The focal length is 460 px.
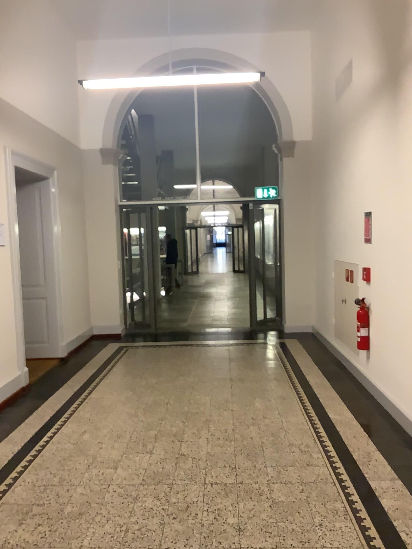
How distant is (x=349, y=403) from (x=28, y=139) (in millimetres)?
4173

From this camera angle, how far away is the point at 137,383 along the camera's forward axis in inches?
189

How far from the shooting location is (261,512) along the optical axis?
2.54 metres

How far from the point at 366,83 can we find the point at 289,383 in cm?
297

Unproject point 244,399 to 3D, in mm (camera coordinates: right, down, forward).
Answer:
(371, 1224, 4297)

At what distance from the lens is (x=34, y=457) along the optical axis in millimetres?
3240

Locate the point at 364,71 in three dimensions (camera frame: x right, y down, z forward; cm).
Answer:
(146, -180, 418)

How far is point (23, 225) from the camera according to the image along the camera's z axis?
4.97 m

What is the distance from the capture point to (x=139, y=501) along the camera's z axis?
2.68m

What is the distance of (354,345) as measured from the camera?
4.78m

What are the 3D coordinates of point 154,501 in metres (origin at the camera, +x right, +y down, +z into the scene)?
(-0.29, 1.36, 2.67)

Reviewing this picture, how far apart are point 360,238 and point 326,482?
251cm

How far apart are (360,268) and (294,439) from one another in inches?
76.7

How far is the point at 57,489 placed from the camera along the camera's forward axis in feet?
9.27

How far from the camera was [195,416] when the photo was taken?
3.91 meters

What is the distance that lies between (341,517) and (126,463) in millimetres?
1423

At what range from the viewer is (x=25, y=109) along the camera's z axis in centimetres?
478

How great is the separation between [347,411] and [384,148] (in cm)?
229
